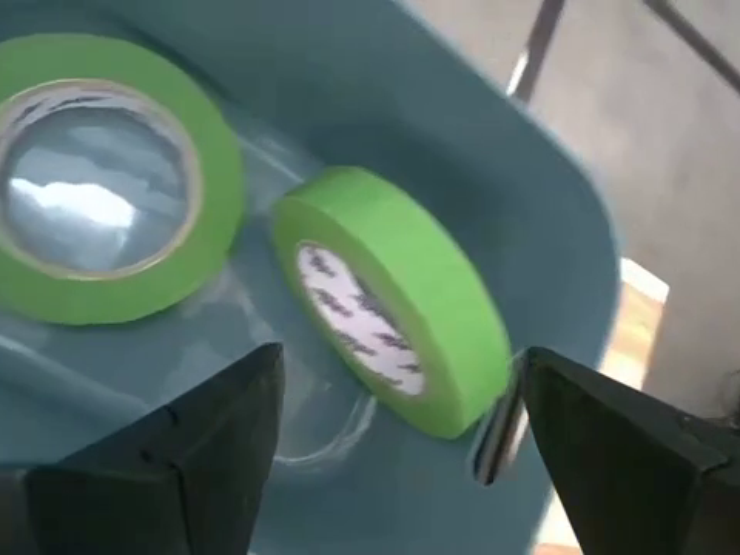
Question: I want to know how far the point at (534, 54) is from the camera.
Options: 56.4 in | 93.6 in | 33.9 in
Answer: 56.4 in

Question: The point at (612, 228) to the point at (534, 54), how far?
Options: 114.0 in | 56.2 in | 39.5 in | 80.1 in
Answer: 56.2 in

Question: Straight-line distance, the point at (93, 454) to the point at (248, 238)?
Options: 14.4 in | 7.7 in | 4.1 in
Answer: 7.7 in

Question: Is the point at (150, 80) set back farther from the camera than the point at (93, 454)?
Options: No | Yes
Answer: Yes

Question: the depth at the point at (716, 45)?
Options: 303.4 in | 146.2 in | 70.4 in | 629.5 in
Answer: 70.4 in

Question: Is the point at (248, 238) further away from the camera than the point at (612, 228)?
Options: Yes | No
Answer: Yes

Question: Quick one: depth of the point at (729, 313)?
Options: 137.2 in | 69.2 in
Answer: 69.2 in

